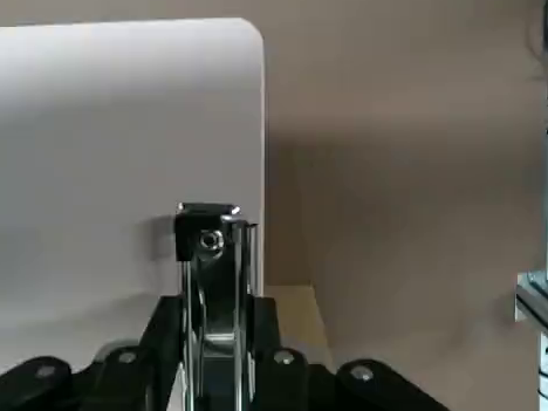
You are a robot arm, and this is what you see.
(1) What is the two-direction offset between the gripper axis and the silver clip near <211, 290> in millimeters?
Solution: 2mm to the left; 15mm up.
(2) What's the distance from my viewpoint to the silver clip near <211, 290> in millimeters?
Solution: 144mm.
